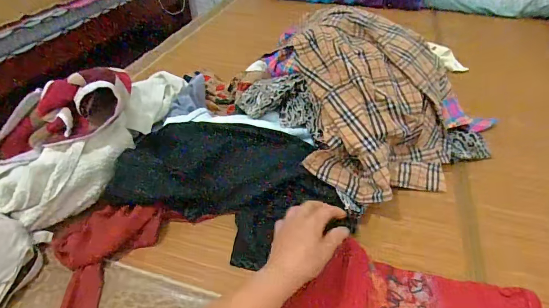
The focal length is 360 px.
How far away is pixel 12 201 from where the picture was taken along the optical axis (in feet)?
1.720

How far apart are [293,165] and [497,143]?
495 mm

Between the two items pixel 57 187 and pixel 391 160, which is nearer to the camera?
pixel 57 187

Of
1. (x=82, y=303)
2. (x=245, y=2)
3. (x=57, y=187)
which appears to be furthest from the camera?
(x=245, y=2)

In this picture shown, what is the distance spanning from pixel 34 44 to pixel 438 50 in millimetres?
1572

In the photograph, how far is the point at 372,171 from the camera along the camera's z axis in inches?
22.72

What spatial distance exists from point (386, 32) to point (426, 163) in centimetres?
28.6

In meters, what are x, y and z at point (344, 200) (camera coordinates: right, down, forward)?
(0.116, 0.077, 0.591)

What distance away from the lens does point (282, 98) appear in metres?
0.713

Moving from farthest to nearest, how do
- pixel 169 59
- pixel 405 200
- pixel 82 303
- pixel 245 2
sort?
pixel 245 2 > pixel 169 59 > pixel 405 200 > pixel 82 303

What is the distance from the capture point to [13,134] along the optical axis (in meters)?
0.592

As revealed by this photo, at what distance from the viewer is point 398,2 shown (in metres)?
1.523

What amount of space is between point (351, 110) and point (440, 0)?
1344mm

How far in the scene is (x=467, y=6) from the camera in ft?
5.291

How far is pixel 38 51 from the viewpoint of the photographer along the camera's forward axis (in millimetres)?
1521

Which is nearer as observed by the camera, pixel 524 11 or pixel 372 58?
pixel 372 58

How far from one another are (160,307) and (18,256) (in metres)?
0.221

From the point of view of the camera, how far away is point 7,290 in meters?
0.490

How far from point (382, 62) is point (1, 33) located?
4.854ft

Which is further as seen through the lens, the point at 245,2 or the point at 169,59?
the point at 245,2

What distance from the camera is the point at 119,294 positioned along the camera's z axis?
501 millimetres

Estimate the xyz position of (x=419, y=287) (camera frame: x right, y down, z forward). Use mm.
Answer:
(204, 188, 500)

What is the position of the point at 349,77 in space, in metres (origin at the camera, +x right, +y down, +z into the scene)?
(0.136, -0.138, 0.643)
